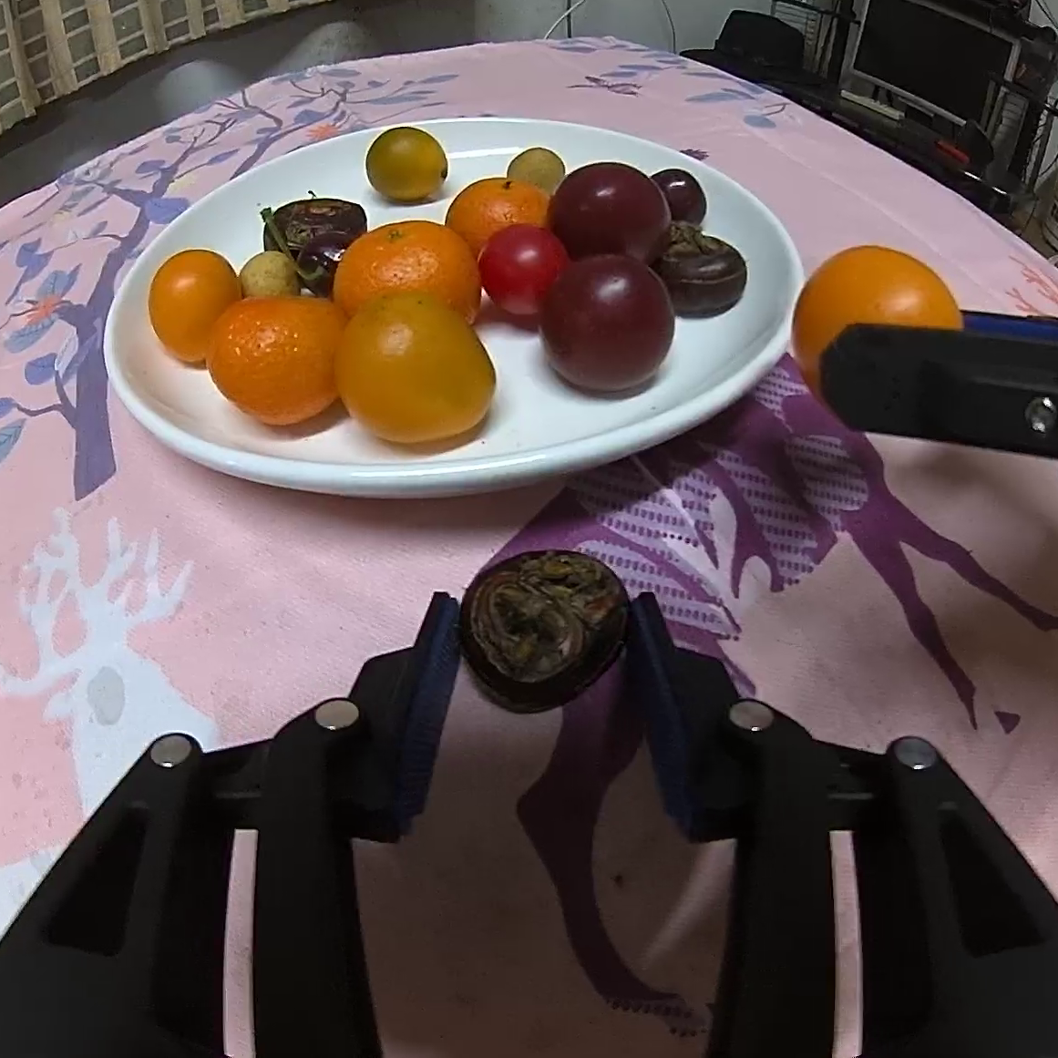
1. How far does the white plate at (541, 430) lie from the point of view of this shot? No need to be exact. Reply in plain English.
Estimated at 15 cm.
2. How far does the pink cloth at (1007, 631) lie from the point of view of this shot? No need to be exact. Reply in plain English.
Estimated at 12 cm.
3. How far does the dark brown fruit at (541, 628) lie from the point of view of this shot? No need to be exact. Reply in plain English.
Estimated at 11 cm.
